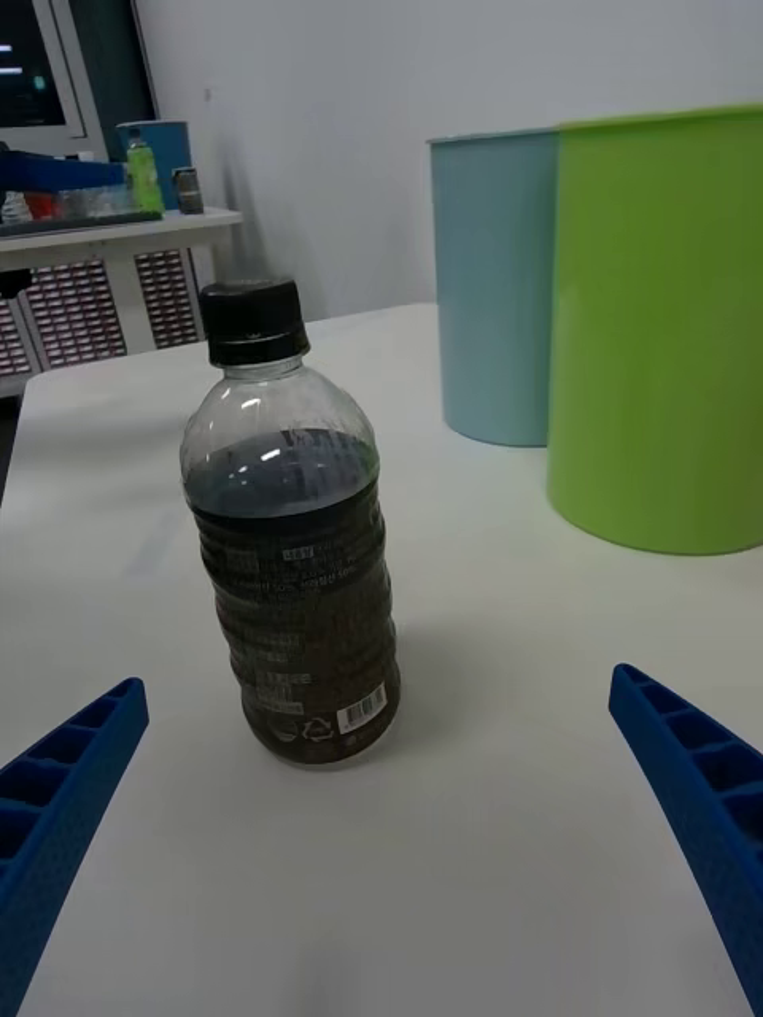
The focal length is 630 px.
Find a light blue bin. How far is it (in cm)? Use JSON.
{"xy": [493, 282], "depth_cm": 44.8}
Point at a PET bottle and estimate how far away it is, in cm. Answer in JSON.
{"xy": [299, 587], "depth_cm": 20.7}
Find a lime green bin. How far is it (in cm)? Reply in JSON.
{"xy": [655, 328], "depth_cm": 30.9}
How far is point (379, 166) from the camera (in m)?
1.025
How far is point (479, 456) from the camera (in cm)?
49.7
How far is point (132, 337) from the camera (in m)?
1.580
